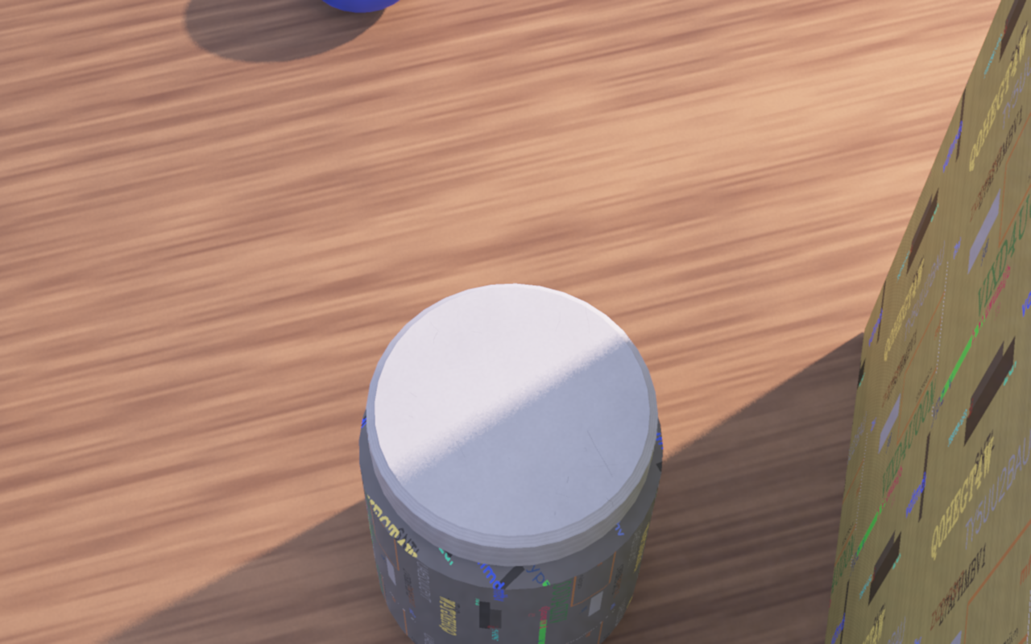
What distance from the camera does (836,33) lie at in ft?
1.776

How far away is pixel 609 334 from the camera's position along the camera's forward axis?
38.2cm

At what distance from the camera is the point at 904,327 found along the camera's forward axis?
41.0 centimetres

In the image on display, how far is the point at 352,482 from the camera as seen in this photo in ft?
1.529

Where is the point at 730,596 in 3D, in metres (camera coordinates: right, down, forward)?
(0.057, 0.073, 0.452)

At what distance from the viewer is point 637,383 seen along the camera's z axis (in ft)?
1.234

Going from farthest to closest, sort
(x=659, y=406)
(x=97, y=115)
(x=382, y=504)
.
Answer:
(x=97, y=115) → (x=659, y=406) → (x=382, y=504)

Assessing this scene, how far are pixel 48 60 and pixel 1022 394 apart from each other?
0.360 m

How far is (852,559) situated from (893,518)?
0.179ft

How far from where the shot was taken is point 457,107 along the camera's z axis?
526 mm

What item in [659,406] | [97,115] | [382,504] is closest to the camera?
[382,504]

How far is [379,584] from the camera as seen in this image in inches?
17.54

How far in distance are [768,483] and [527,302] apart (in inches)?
4.59

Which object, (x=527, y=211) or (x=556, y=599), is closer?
(x=556, y=599)

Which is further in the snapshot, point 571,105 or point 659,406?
point 571,105

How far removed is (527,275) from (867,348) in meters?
0.100

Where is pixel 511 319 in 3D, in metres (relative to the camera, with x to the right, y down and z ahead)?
(-0.001, 0.000, 0.383)

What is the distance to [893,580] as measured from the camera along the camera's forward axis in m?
0.355

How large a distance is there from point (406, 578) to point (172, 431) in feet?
0.352

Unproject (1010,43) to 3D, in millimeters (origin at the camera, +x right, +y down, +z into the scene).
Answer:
(98, -55, 338)

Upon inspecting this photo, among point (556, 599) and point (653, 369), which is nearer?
point (556, 599)

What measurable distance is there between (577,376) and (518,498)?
3.2cm

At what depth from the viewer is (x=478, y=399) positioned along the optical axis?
0.374m
